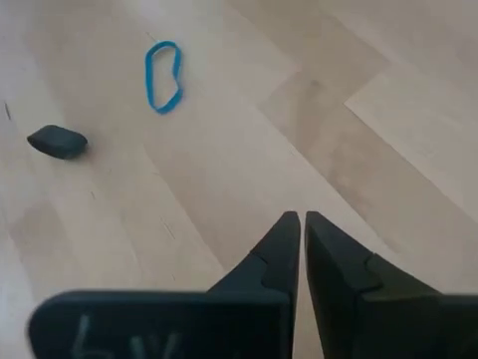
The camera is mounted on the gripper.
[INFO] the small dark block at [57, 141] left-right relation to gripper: left
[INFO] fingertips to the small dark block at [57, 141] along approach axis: 17.5 cm
